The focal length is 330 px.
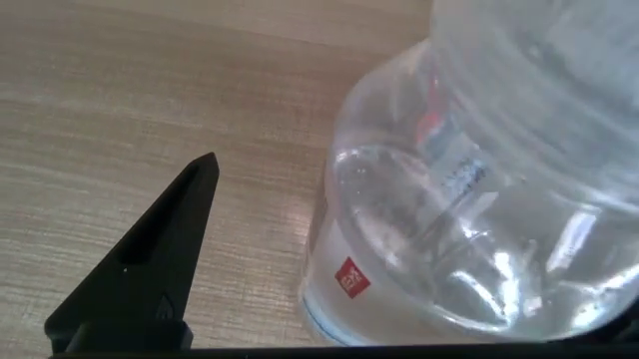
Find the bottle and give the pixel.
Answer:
(450,219)

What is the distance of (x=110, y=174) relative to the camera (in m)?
0.210

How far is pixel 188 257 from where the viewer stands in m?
0.094

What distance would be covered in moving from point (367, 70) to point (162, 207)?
233 millimetres

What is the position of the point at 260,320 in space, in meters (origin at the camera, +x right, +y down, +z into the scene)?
(-0.032, 0.081, 0.183)

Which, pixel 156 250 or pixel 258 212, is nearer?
pixel 156 250

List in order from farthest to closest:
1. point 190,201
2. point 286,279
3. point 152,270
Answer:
1. point 286,279
2. point 190,201
3. point 152,270

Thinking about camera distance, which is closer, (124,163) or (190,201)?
(190,201)

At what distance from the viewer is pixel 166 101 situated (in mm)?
240

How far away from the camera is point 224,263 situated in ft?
0.638

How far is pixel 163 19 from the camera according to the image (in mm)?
275

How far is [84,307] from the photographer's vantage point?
0.215ft

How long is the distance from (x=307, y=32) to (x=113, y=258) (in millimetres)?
266

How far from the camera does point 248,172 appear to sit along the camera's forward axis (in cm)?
22.4

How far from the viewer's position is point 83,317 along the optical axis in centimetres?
6.4

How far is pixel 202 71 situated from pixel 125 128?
0.073m

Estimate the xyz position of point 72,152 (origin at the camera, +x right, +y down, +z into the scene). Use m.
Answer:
(-0.162, -0.017, 0.213)

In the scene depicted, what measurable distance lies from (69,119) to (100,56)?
0.060m
